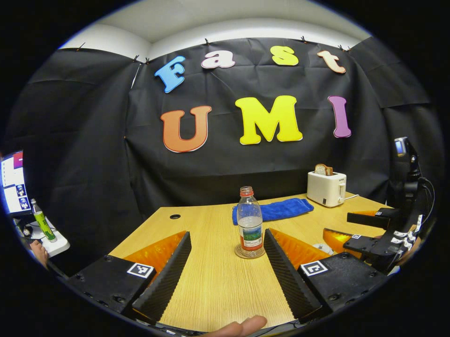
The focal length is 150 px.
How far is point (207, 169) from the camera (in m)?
0.743
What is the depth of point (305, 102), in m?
0.675
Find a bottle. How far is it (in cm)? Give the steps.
Position in the image: (250, 229)
Opposite edges: (237, 221), (262, 221)
Apparent size = 262 − 237 = 25 px
Real size ≈ 5.7 cm
Depth = focal length × real size ÷ apparent size = 150 × 5.7 ÷ 25 = 34.2 cm
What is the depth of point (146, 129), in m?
0.735
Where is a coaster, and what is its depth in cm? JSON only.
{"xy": [250, 256], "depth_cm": 32.6}
